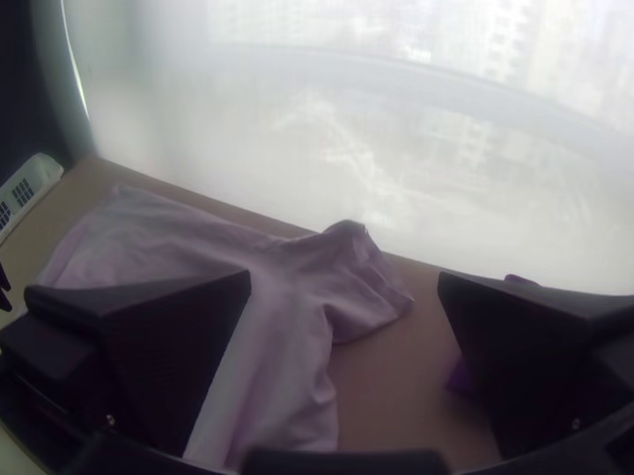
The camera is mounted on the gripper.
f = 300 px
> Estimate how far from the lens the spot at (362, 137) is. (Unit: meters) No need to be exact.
About 0.56 meters
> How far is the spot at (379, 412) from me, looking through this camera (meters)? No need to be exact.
About 0.28 meters
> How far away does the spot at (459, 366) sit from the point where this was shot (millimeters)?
About 269 millimeters
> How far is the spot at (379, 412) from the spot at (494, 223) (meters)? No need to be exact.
About 0.46 meters
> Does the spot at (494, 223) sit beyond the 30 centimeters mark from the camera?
Yes
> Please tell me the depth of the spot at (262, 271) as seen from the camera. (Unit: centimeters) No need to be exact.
About 41 centimeters
